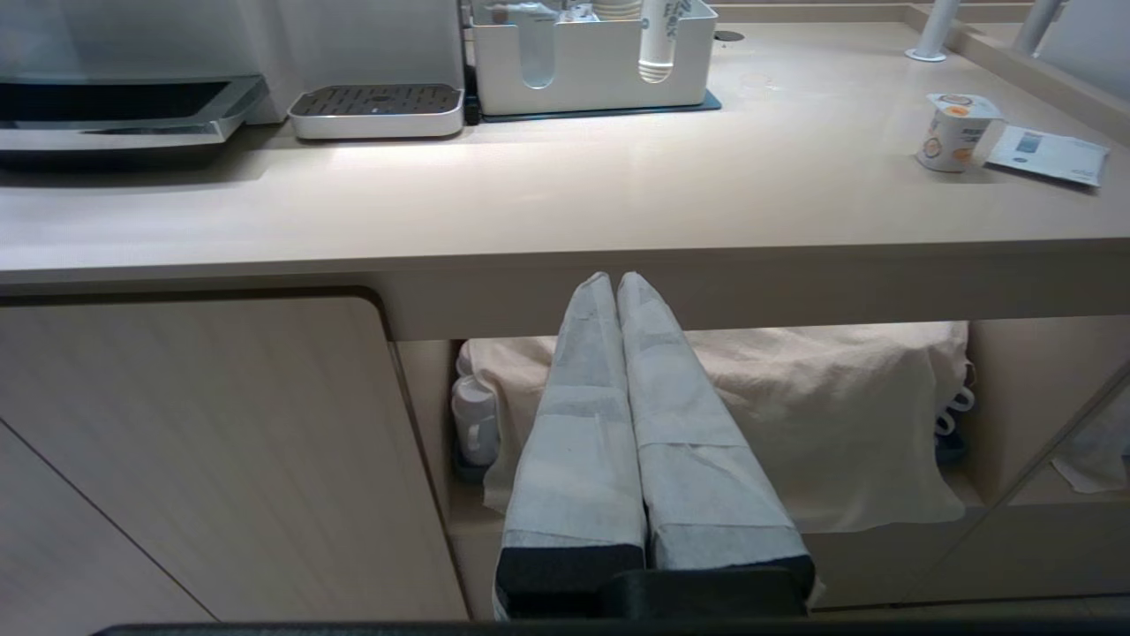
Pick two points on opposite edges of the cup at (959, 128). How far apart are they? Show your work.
True size ≈ 7.7 cm
Endpoints: (950, 172), (967, 94)
Size in the image = √((967 - 950)² + (172 - 94)²) = 80 px
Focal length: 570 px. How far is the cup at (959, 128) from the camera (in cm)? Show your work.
Distance = focal length × true size / size in the image = 570 × 7.7 / 80 = 54.9 cm
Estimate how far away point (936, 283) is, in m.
0.53
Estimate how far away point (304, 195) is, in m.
0.56
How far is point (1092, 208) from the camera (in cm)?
54.0
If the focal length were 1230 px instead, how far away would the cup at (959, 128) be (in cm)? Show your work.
Distance = focal length × true size / size in the image = 1230 × 7.7 / 80 = 118.4 cm
